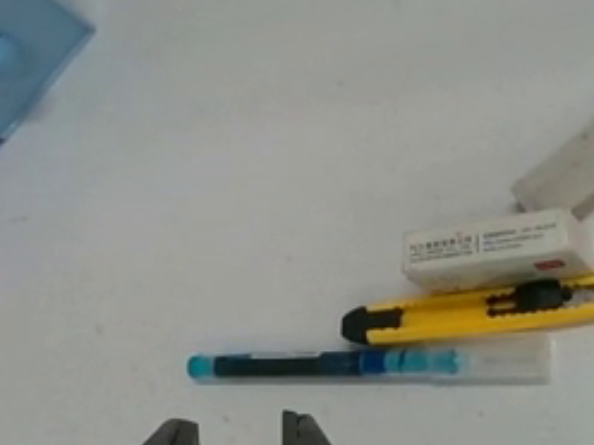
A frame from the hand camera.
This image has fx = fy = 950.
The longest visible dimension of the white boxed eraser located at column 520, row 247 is 59 mm.
